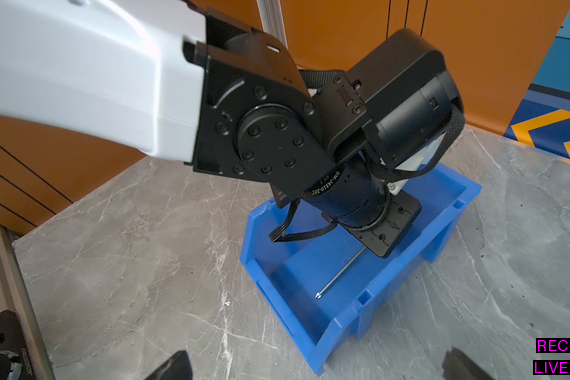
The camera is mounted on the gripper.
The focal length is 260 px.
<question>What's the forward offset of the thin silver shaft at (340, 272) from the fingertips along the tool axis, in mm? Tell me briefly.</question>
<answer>219 millimeters forward.</answer>
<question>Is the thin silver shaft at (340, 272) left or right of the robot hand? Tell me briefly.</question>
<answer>Right!</answer>
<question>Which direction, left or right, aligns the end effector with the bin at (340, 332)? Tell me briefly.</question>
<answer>Should be right.</answer>
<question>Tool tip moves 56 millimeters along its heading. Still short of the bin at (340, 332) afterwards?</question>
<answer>yes</answer>
